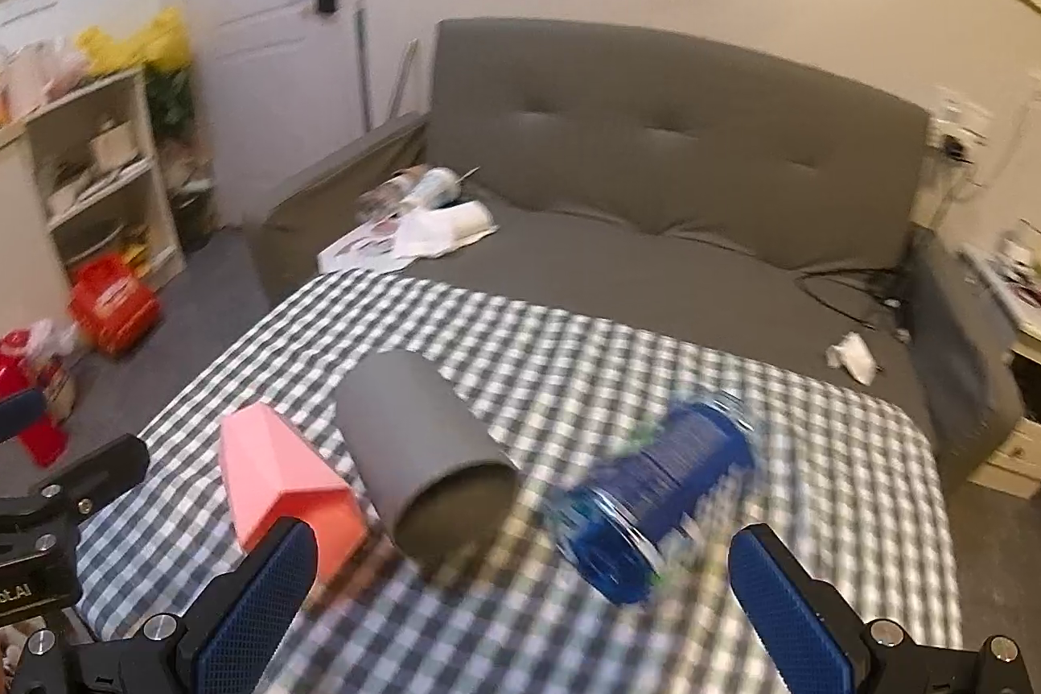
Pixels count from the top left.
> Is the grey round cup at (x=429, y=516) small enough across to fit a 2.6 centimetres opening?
No.
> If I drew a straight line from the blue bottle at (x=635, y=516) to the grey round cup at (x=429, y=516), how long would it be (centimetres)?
10.0 centimetres.
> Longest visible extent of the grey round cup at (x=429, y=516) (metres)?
0.116 metres.
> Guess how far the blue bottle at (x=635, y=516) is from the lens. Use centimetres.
19.4 centimetres.
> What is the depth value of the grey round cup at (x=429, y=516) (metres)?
0.233 metres.
